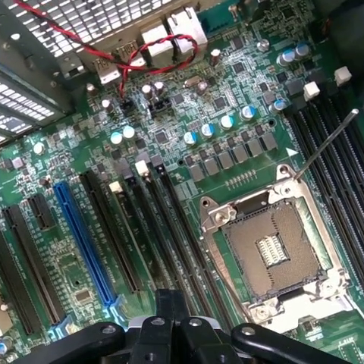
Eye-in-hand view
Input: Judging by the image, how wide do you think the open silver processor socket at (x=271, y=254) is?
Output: ~0.078 metres
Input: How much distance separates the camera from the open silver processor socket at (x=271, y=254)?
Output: ~0.203 metres
